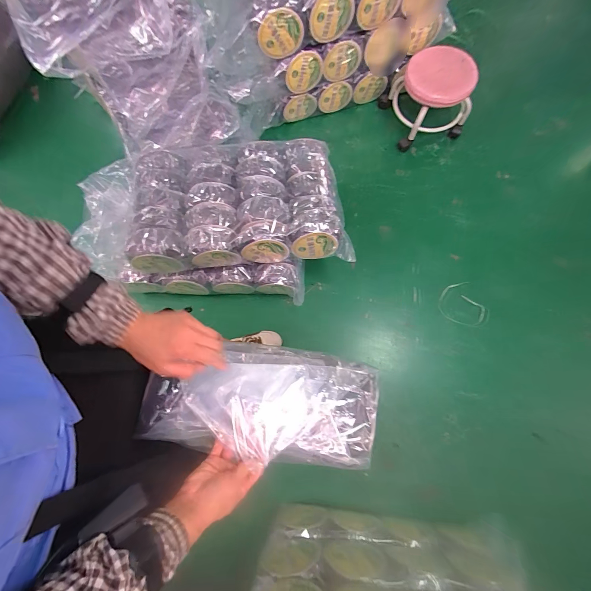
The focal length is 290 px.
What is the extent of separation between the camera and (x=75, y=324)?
0.33 metres

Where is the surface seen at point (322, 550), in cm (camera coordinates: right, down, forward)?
(7.3, 67.7, 77.8)

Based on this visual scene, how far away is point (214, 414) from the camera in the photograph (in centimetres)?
46.0

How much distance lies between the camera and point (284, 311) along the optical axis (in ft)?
3.96

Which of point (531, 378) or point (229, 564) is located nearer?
point (229, 564)

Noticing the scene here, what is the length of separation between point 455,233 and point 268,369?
3.550 feet

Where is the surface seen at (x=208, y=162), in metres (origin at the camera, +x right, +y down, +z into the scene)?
(-0.286, -0.436, 0.959)

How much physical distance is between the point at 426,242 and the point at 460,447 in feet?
2.53

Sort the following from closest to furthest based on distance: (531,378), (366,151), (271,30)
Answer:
(271,30)
(531,378)
(366,151)

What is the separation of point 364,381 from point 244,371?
8.03 inches

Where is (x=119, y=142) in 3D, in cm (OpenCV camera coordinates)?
(-97.7, -84.8, 162.2)

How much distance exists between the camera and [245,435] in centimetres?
45.0

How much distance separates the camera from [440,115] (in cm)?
119.0

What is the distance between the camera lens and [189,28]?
95.1cm

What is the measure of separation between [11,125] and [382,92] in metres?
1.90

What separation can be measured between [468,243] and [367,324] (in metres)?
0.54

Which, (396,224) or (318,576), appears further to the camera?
(396,224)

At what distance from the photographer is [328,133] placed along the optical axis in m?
1.33

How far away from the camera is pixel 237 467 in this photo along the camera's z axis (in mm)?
427

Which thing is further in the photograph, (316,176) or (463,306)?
(463,306)

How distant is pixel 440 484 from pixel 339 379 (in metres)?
0.81

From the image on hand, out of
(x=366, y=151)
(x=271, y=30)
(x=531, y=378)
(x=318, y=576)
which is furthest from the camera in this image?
(x=366, y=151)

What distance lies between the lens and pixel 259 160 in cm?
94.9
